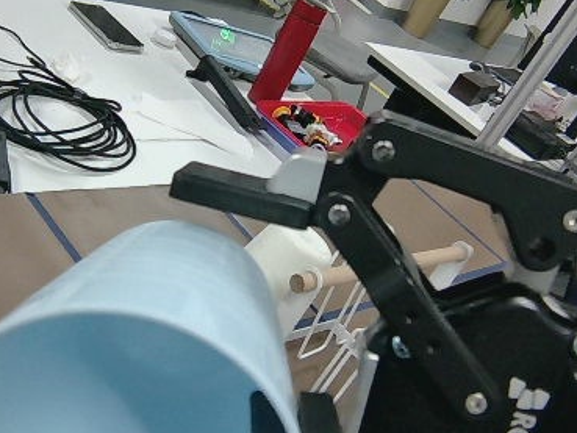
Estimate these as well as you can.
| nearer of pixel (157, 374) and pixel (88, 30) | pixel (157, 374) |
| closer to viewer pixel (215, 35) vs pixel (263, 157) | pixel (263, 157) |
| pixel (493, 371)–pixel (215, 35) distance (meters) | 1.42 |
| larger camera distance pixel (493, 371) or pixel (66, 22) | pixel (66, 22) |
| pixel (263, 294) z-depth (meters) | 0.19 |
